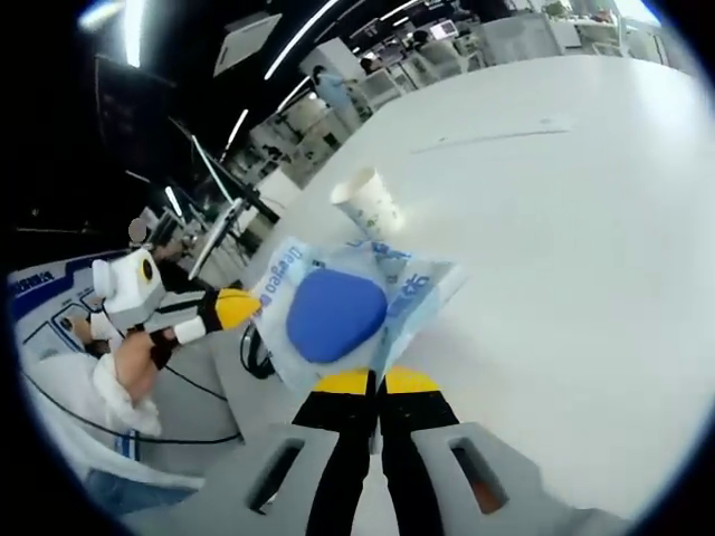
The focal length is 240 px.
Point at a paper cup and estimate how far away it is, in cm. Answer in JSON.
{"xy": [363, 198], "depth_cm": 25.9}
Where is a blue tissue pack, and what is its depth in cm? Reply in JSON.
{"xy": [339, 307], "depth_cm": 16.3}
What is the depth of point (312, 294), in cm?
19.5
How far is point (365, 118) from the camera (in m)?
3.237
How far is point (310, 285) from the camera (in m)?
0.205
